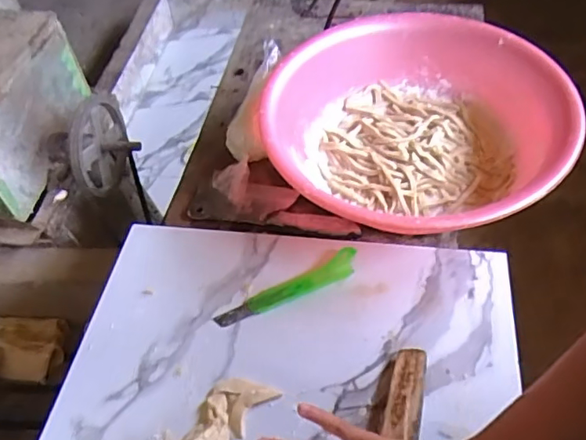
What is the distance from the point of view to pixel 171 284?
69.9 centimetres

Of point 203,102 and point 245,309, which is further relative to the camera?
point 203,102

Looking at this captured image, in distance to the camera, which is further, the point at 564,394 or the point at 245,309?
the point at 245,309

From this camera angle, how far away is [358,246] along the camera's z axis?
687mm

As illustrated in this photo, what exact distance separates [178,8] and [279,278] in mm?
2074

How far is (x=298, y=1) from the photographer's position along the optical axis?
1.036 meters

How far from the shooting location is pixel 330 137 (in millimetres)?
809

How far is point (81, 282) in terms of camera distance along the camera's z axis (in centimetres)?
97.7

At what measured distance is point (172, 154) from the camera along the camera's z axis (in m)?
1.974

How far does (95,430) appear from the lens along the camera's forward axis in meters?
0.604

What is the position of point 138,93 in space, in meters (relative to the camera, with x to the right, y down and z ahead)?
(-0.621, -0.511, 2.147)

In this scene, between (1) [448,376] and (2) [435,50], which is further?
(2) [435,50]

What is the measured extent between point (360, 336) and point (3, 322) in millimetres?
791

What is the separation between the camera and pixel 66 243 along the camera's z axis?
41.36 inches

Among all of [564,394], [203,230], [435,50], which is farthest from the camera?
[435,50]

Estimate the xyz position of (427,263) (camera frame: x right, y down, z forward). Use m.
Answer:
(0.168, 0.053, 0.673)

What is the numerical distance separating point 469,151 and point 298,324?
0.362 metres

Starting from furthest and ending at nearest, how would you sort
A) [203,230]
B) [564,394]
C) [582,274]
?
[582,274]
[203,230]
[564,394]

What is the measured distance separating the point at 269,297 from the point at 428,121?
367mm

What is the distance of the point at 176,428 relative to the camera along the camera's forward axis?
59.5 cm

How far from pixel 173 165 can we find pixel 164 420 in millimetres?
1477

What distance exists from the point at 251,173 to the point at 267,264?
0.547 feet

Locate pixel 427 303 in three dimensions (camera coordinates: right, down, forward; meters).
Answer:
(0.160, 0.097, 0.647)
